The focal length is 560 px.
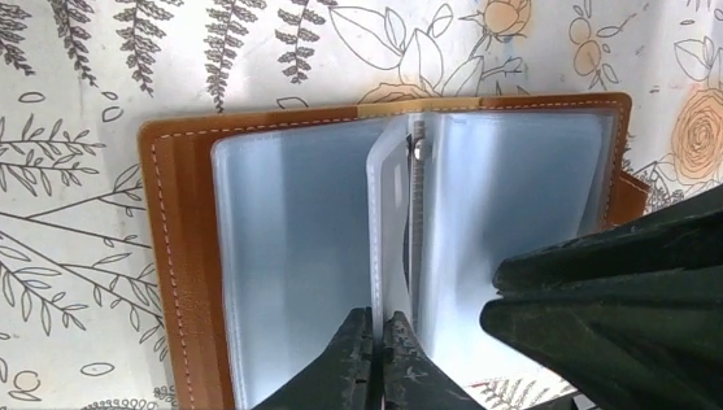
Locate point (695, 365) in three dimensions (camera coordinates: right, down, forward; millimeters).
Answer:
(89, 42, 141)

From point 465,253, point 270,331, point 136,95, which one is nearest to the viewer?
point 136,95

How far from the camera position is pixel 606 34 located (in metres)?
0.200

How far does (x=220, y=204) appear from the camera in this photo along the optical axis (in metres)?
0.149

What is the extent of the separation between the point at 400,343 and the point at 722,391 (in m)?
0.092

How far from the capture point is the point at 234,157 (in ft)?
0.479

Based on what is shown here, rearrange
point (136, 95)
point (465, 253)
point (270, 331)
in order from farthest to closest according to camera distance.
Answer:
point (465, 253)
point (270, 331)
point (136, 95)

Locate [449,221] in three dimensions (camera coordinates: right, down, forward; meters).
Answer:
(0.028, 0.005, 0.177)

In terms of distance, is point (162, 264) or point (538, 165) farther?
point (538, 165)

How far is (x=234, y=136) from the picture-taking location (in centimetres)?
14.8

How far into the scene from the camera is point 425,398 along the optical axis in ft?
0.274

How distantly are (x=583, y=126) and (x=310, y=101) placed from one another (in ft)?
0.297

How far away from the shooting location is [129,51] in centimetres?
13.9

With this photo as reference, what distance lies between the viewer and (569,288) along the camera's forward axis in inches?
6.11

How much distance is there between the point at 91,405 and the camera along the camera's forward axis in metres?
0.152

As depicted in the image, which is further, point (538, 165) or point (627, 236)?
point (538, 165)

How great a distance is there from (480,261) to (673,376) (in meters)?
0.068

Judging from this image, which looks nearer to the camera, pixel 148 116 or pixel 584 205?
pixel 148 116

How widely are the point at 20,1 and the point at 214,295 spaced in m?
0.082

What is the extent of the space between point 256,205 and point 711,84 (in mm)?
197

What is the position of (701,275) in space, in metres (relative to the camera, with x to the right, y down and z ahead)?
(0.083, 0.017, 0.132)

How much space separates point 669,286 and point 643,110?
4.08 inches

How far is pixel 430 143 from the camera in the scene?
17.1cm
